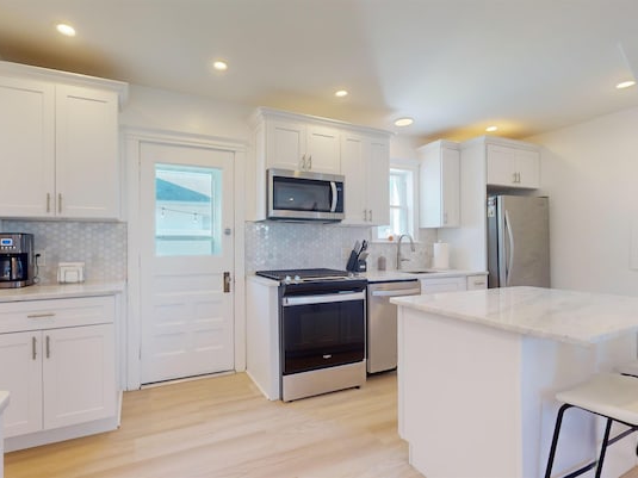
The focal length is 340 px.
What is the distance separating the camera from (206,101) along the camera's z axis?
9.88ft

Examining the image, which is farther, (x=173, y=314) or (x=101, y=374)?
(x=173, y=314)

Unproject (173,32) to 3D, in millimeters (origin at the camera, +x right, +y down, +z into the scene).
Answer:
(-941, -1329, 2095)

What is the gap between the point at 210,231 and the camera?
3.06 meters

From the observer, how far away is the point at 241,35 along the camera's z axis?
2.16 m

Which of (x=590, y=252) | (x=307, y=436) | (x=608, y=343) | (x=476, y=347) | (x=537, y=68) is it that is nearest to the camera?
(x=476, y=347)

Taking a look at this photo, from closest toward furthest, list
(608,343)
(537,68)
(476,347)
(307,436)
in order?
(476,347) < (608,343) < (307,436) < (537,68)

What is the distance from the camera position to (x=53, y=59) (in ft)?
7.45

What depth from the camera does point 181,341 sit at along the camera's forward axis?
290cm

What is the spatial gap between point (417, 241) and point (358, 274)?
1468 mm

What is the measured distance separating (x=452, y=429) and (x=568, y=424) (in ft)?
1.53

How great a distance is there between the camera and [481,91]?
10.2 ft

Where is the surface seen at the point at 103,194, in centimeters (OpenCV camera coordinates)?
(-155, -32, 230)

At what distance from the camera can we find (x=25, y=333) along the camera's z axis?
1829 millimetres

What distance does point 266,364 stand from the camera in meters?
2.67

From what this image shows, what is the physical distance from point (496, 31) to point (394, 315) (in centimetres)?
227

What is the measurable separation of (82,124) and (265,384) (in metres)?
2.37

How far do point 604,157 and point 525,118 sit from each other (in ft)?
2.96

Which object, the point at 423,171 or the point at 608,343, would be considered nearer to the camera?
the point at 608,343

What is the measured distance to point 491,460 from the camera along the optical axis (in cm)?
144

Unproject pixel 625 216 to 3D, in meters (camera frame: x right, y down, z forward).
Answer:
(3.08, -0.23, 3.64)

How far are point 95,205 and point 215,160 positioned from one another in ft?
3.61

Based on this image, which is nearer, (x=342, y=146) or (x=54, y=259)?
(x=54, y=259)
